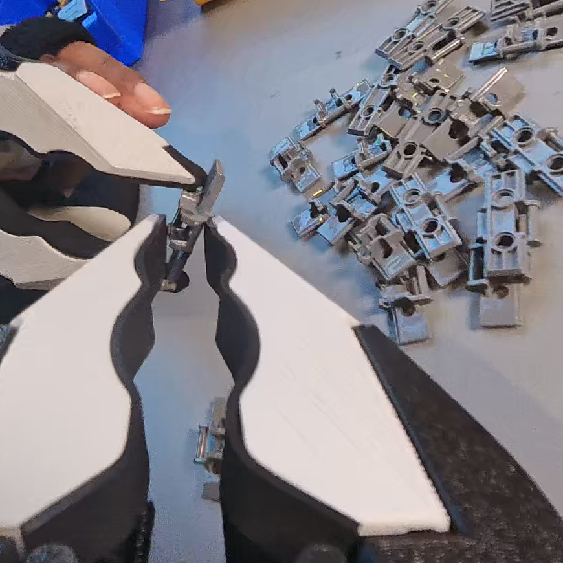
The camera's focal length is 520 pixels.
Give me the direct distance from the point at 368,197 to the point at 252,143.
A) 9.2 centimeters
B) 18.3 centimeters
A) 9.2 centimeters
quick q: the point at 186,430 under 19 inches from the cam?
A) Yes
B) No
A) Yes
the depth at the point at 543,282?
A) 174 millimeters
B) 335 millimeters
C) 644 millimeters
A) 174 millimeters
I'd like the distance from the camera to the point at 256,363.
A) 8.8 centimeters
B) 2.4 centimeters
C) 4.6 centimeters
A) 8.8 centimeters
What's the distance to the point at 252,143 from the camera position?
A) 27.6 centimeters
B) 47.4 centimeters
A) 27.6 centimeters
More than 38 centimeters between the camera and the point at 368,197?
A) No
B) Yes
A) No
